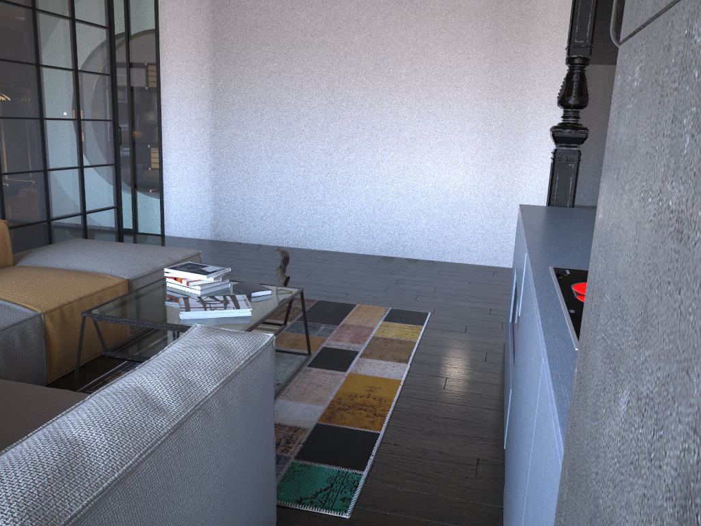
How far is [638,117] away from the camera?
0.49 metres

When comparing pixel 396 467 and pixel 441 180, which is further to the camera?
pixel 441 180

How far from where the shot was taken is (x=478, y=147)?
5570mm

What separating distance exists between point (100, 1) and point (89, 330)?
3.21 meters

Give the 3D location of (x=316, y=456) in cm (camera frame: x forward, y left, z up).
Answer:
(232, 13, -74)

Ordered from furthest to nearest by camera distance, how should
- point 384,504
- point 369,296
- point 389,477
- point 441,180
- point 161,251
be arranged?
point 441,180, point 369,296, point 161,251, point 389,477, point 384,504

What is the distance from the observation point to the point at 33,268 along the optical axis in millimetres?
3313

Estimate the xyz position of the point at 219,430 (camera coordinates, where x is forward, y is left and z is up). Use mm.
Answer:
(1398, 302, -385)

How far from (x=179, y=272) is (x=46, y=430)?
188 cm

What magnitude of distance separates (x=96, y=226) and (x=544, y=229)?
3.93 metres

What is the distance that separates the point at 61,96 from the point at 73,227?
102 cm

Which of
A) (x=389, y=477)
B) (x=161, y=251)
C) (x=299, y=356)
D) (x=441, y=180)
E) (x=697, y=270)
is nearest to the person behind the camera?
(x=697, y=270)

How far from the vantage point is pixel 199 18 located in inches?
234

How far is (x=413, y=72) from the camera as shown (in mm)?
5573

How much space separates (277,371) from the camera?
3.09 metres

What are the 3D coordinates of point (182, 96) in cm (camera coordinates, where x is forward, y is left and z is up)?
(616, 169, 168)

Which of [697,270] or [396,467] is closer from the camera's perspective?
[697,270]

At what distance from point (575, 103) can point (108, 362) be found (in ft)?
9.66

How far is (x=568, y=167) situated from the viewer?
11.8ft

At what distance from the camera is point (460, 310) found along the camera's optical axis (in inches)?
170

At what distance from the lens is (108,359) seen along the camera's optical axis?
10.4ft

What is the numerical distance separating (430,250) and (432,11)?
2.16 meters

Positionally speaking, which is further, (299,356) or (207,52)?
(207,52)
